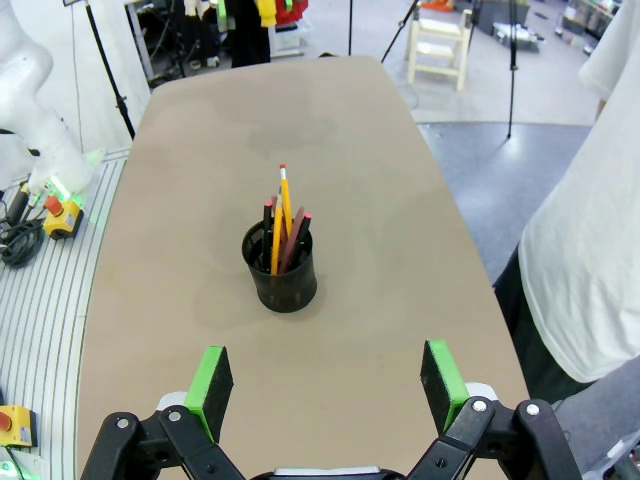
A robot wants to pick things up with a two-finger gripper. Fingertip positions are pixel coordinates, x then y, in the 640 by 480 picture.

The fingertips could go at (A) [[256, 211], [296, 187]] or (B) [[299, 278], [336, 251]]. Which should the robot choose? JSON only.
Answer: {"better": "A", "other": "finger_hits_object"}

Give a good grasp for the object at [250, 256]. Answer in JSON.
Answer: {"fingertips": [[249, 209], [305, 197]]}

